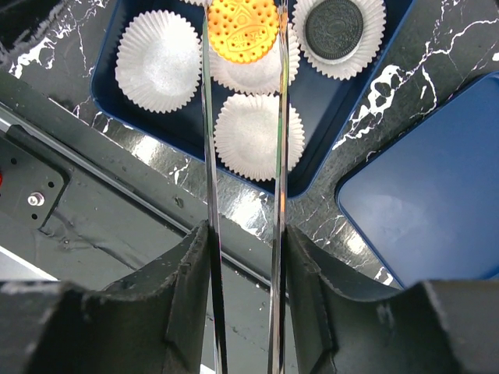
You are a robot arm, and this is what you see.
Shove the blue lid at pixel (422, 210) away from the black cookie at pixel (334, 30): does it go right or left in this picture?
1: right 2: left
1

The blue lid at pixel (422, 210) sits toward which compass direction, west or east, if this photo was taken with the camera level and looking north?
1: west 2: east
2

